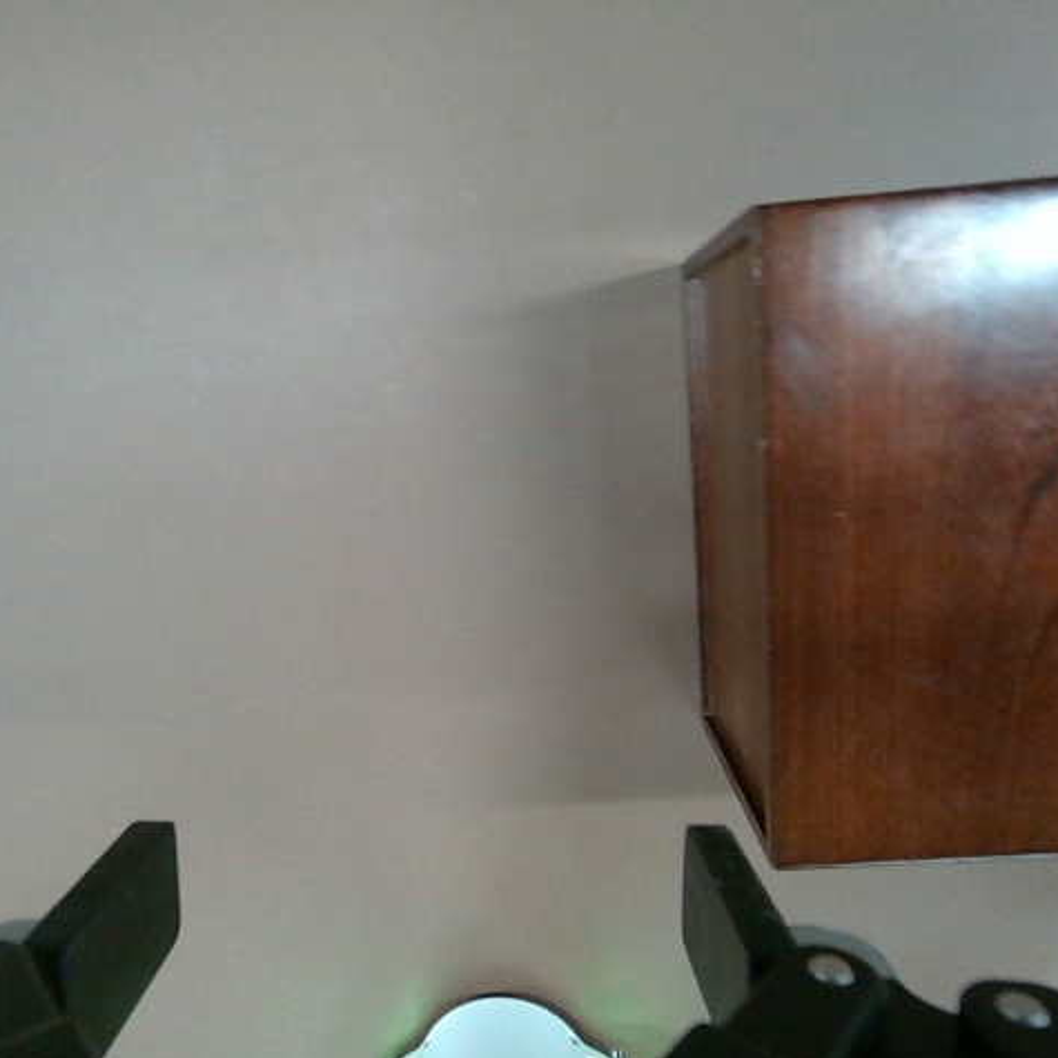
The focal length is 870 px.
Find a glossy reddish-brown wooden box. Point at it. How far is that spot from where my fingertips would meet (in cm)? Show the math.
Where the fingertips would meet: at (429, 870), depth ≈ 16.4 cm
Glossy reddish-brown wooden box: at (938, 377), depth ≈ 41.0 cm
Forward = object depth - fingertip depth = 41.0 - 16.4 = 24.6 cm
Right of the fingertips ≈ 22.8 cm
Down from the fingertips ≈ -14.2 cm
Straight-line distance = √(forward² + right² + down²) = √(24.6² + 22.8² + (-14.2)²) = 36.4 cm
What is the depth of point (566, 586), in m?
0.655
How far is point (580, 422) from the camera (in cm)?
63.2
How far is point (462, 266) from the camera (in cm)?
61.7
